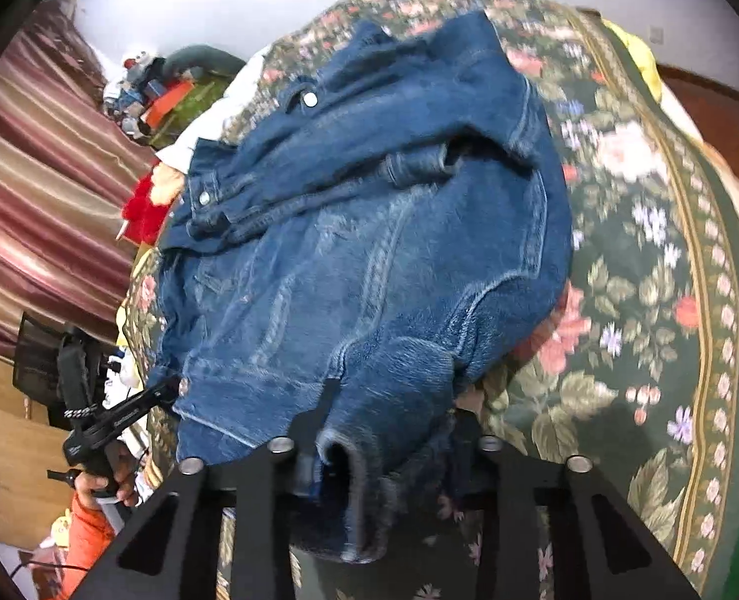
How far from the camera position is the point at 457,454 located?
7.6 centimetres

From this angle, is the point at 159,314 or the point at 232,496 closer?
the point at 232,496

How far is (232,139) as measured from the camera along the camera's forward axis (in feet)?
1.501

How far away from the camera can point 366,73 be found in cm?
27.3

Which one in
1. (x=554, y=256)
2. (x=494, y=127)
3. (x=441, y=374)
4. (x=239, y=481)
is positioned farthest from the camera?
(x=494, y=127)

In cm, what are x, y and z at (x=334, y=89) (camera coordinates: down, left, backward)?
(-27.6, 4.8, -33.0)

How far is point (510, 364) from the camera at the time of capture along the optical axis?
143 mm

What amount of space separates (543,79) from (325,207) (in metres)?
0.239

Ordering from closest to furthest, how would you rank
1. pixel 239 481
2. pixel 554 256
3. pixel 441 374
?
pixel 239 481 < pixel 441 374 < pixel 554 256

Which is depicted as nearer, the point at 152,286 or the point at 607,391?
the point at 607,391

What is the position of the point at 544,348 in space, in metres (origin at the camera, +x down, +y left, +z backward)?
(0.024, -0.089, -0.136)

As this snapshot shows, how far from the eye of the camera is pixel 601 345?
12.1cm

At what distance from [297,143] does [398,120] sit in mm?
146

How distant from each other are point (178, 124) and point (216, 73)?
0.360 metres

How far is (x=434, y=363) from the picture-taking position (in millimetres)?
106

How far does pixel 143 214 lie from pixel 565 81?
2.684 feet

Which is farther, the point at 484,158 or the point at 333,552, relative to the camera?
the point at 484,158

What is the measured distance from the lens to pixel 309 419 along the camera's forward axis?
0.090 m

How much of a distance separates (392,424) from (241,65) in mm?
1907

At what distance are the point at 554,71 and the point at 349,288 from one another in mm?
280

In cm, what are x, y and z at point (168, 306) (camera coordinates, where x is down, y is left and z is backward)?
(0.8, 26.7, -34.3)

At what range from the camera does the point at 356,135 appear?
0.798 feet

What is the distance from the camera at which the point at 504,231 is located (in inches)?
5.88
